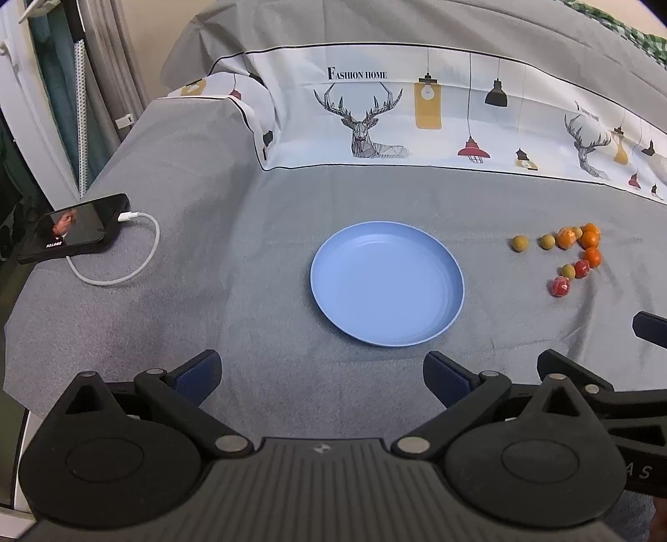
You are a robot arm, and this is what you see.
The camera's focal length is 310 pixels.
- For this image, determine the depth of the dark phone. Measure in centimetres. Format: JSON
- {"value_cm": 25.2}
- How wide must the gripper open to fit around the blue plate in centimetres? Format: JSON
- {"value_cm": 20.4}
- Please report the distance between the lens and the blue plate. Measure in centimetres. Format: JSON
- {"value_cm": 41.1}
